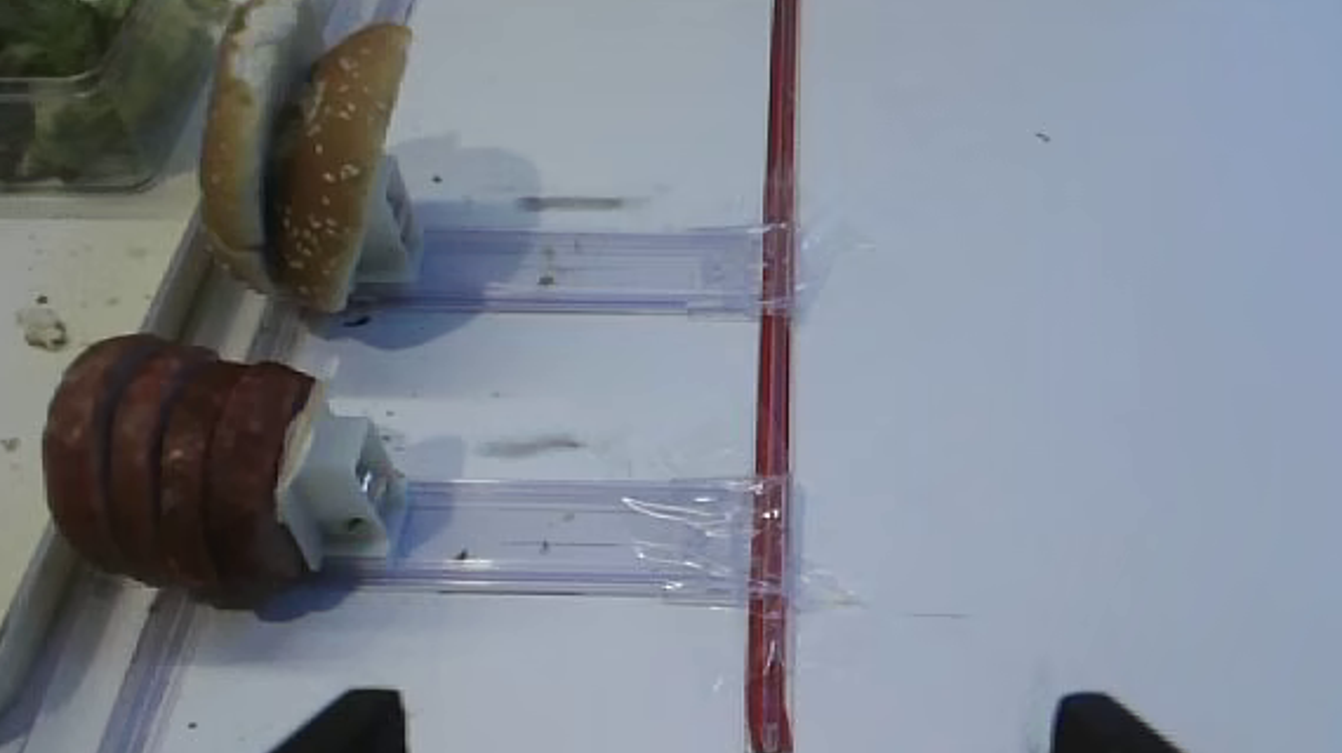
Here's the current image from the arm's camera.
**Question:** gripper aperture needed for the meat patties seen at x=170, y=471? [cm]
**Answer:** 5.4

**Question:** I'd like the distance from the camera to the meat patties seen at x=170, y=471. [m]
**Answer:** 0.268

